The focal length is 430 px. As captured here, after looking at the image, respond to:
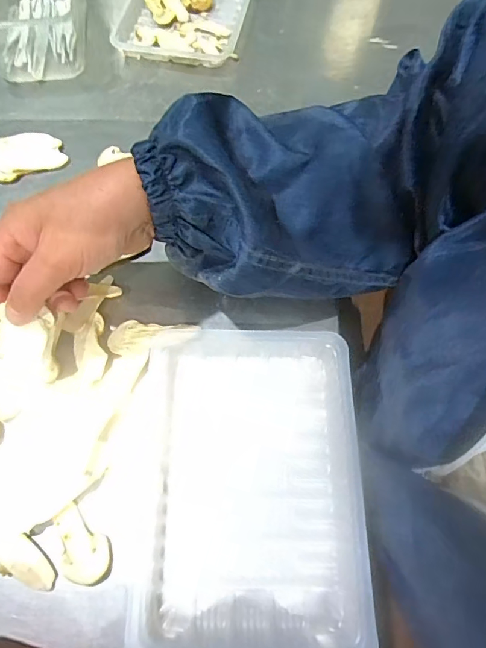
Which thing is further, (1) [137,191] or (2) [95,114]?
(2) [95,114]

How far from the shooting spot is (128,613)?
0.259m

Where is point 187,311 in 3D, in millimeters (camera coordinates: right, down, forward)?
(-46, -10, 358)

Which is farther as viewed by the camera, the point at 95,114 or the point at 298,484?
the point at 95,114

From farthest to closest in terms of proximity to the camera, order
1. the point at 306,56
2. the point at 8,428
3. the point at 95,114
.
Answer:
the point at 306,56 → the point at 95,114 → the point at 8,428

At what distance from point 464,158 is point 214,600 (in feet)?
0.995

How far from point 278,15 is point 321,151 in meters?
0.368

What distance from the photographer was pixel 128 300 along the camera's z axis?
35.4 centimetres

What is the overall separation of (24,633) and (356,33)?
0.651 meters

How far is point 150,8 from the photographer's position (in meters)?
0.508

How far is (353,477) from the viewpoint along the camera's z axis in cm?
28.9

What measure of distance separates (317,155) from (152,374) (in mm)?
192

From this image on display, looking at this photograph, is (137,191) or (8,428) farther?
(8,428)

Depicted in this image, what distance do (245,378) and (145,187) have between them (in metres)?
0.157

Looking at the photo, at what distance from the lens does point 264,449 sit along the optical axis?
31.2 cm

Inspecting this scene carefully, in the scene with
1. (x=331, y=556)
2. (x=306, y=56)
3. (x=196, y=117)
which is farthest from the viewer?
(x=306, y=56)

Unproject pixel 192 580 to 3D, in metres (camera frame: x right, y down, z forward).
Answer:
(-0.033, 0.166, 0.275)

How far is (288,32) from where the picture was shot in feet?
1.711

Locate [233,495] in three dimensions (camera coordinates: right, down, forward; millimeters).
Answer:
(-7, 119, 297)

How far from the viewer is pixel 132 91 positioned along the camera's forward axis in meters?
0.466

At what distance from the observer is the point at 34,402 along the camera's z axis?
1.046ft

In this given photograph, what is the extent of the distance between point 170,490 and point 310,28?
21.59 inches

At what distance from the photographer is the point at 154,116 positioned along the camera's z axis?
1.504 feet
